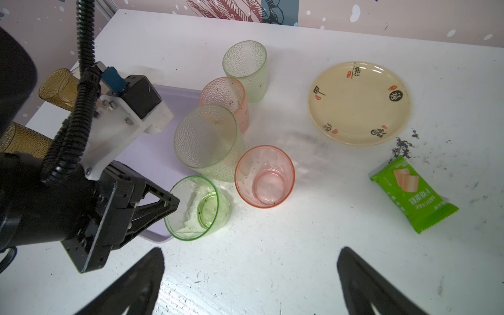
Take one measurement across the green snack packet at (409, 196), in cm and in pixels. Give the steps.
Physical size ≈ 4.7 cm
Opposite edges: (398, 207), (426, 182)
Apparent size = √((426 - 398)² + (207 - 182)²) = 38 px
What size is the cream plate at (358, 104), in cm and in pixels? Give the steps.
Physical size ≈ 14.7 cm
Opposite edges: (359, 61), (359, 146)
Apparent size = 146 - 61 = 85 px
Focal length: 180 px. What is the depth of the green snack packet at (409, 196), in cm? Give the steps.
Depth = focal length × physical size / apparent size = 180 × 4.7 / 38 = 22.3 cm
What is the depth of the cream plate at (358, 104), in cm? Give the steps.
Depth = focal length × physical size / apparent size = 180 × 14.7 / 85 = 31.1 cm
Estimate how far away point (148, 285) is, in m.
0.081
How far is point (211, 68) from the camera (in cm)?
40.0
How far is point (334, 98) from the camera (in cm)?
31.2
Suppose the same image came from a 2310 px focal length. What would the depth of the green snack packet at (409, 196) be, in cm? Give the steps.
Depth = focal length × physical size / apparent size = 2310 × 4.7 / 38 = 285.7 cm
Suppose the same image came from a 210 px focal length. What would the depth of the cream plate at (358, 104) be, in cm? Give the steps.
Depth = focal length × physical size / apparent size = 210 × 14.7 / 85 = 36.3 cm
